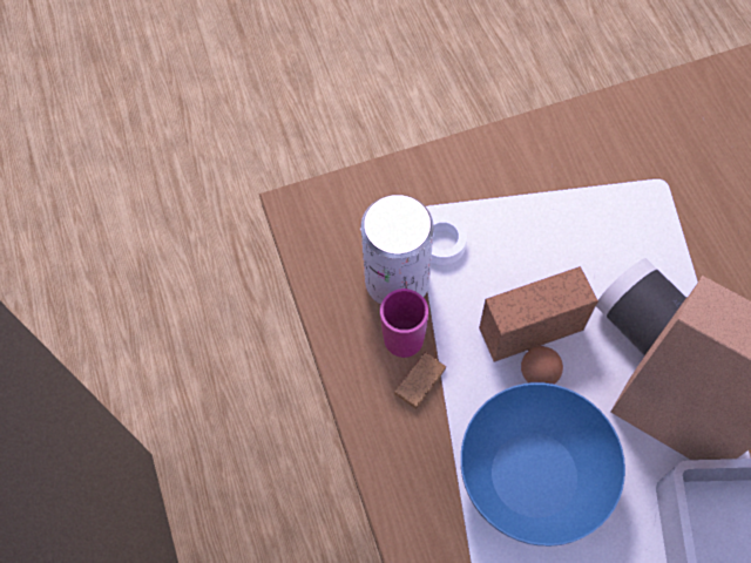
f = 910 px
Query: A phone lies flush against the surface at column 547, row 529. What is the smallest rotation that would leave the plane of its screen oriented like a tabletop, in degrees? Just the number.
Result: 45
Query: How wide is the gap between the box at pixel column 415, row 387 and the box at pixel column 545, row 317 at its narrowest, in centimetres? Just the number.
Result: 4.6
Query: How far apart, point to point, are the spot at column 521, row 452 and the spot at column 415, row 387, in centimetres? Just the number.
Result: 11.6
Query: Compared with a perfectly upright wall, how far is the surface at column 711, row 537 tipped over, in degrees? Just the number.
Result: 90
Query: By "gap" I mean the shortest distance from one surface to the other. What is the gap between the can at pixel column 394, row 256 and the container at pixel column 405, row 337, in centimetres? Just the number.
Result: 0.9
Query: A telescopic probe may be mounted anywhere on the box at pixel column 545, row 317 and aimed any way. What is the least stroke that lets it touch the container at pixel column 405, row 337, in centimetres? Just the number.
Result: 5.3
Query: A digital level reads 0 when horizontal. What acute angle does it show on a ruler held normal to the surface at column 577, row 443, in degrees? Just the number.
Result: 48
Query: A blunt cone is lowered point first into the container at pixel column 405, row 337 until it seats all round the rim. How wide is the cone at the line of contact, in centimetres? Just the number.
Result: 4.0
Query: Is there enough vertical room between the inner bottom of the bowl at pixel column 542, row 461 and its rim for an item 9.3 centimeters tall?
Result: No.
